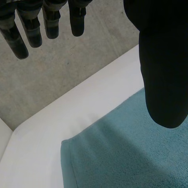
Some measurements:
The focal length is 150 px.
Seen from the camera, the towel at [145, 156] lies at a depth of 7.9 in.
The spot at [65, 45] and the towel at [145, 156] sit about 21.2 in from each other.
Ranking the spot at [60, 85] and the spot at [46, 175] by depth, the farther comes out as the spot at [60, 85].
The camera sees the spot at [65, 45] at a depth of 24.5 in.
